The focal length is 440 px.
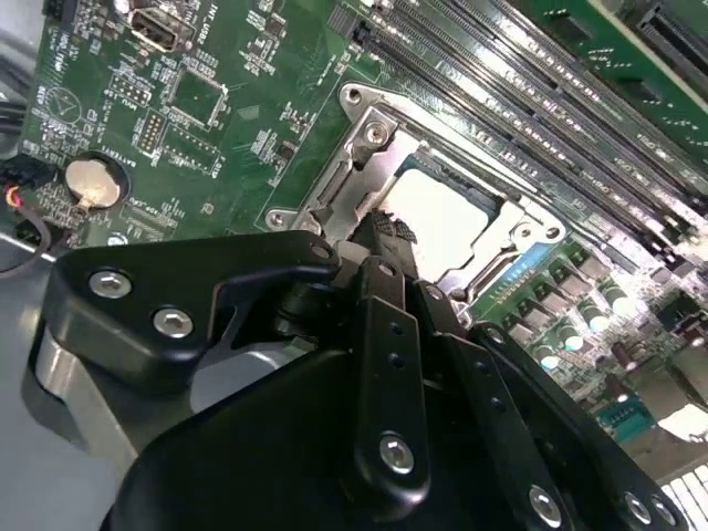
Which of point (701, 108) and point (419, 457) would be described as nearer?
point (419, 457)

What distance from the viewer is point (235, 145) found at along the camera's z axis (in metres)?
0.160

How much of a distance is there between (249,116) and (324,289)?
0.255 ft

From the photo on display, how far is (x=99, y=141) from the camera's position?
6.33 inches

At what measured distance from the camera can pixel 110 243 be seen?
189 millimetres

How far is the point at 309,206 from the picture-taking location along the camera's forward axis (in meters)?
0.167

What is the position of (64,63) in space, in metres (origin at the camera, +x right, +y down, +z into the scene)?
(-0.097, -0.068, 0.147)

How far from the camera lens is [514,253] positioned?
17.5cm

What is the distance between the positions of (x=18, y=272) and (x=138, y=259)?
120 millimetres

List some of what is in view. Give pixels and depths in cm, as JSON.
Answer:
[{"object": "green motherboard", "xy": [222, 123], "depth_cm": 15.6}, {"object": "cpu", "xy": [443, 216], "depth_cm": 16.3}]

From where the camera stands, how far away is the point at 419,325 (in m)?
0.111

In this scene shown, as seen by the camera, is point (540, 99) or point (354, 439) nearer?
point (354, 439)

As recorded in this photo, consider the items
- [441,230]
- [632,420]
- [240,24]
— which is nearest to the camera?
[240,24]

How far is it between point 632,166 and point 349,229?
106 millimetres

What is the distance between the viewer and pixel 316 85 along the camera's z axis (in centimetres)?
14.8

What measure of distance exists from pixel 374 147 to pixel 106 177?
100 mm

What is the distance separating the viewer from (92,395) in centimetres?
6.6

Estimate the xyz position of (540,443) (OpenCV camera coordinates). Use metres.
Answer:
(0.042, 0.040, 0.096)
